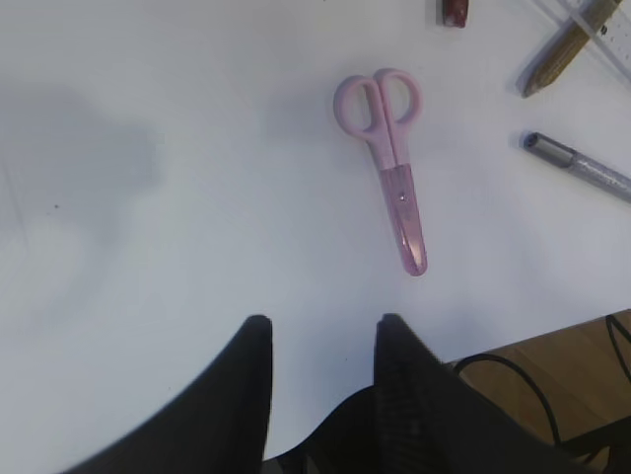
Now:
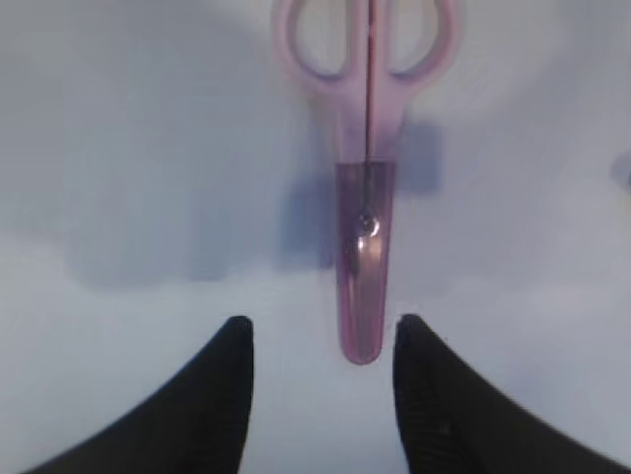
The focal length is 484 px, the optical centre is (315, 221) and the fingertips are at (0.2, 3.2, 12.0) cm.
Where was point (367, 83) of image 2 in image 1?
[388, 128]
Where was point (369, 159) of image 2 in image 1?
[397, 164]
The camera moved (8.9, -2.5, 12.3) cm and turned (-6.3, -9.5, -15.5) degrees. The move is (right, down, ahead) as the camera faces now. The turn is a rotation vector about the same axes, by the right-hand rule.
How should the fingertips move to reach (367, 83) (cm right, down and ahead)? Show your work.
Same point in image 1: (388, 128)
Lens distortion: small
Without the rotation = (388, 128) rotated by (6.3, 9.5, 15.5) degrees = (507, 103)
Shift in x = 507 - 367 = 140 px
Pixels from centre = 507 - 315 = 192 px
Depth = (focal length * move right - pixels from centre * move ahead) / shift = (484 * 8.9 - 192 * 12.3) / 140 = (4307.6 - 2361.6) / 140 = 1946 / 140 = 13.9 cm
Right of the camera = (x - centre x) * depth / focal length = (367 - 315) * 13.9 / 484 = 1.5 cm
Down from the camera = (y - centre y) * depth / focal length = (83 - 221) * 13.9 / 484 = -4.0 cm
Offset = (right, down, depth) - fingertips = (1.5, -4.0, 13.9) - (0.2, 3.2, 12.0) = (1.3, -7.2, 1.9) cm
If I closed now, would that point be between the fingertips? no
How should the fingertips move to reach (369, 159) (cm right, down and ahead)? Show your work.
Same point in image 1: (397, 164)
Lens distortion: small
Without the rotation = (397, 164) rotated by (6.3, 9.5, 15.5) degrees = (505, 143)
Shift in x = 505 - 369 = 136 px
Pixels from centre = 505 - 315 = 190 px
Depth = (focal length * move right - pixels from centre * move ahead) / shift = (484 * 8.9 - 190 * 12.3) / 136 = (4307.6 - 2337) / 136 = 1970.6 / 136 = 14.5 cm
Right of the camera = (x - centre x) * depth / focal length = (369 - 315) * 14.5 / 484 = 1.6 cm
Down from the camera = (y - centre y) * depth / focal length = (159 - 221) * 14.5 / 484 = -1.9 cm
Offset = (right, down, depth) - fingertips = (1.6, -1.9, 14.5) - (0.2, 3.2, 12.0) = (1.4, -5.1, 2.5) cm
If I closed now, would that point be between the fingertips? no
